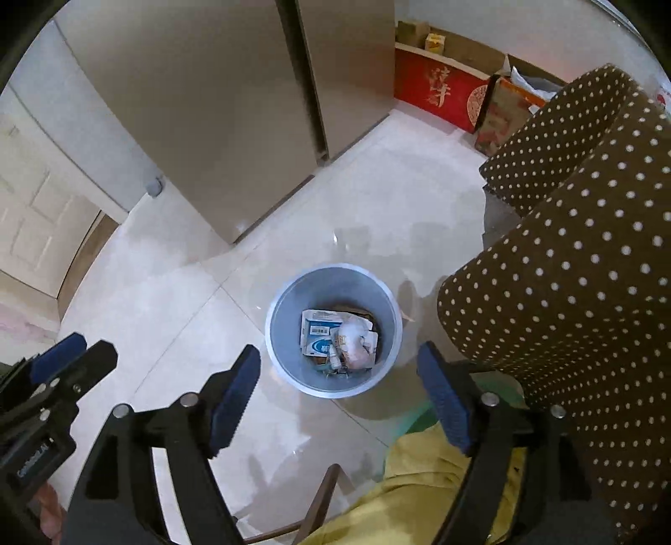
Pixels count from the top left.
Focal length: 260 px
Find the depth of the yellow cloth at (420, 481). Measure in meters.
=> 0.194m.
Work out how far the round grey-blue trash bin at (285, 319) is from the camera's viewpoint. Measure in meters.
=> Estimated at 0.522m.
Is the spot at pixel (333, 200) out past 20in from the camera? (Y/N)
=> Y.
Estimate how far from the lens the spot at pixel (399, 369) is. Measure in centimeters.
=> Its depth is about 64.5cm.
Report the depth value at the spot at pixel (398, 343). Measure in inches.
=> 16.5in, roughly.
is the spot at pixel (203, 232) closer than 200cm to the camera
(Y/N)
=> Y.
